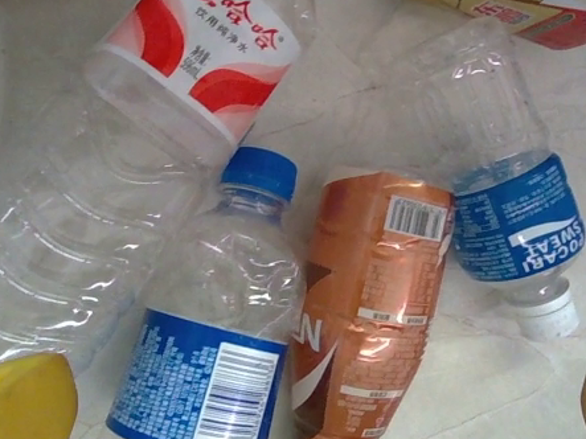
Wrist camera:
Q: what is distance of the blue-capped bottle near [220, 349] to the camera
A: around 0.177 meters
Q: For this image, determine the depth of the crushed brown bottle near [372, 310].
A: around 0.199 meters
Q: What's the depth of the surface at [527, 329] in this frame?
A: around 0.263 meters
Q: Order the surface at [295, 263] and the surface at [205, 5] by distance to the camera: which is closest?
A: the surface at [205, 5]
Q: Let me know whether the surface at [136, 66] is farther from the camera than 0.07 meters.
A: yep
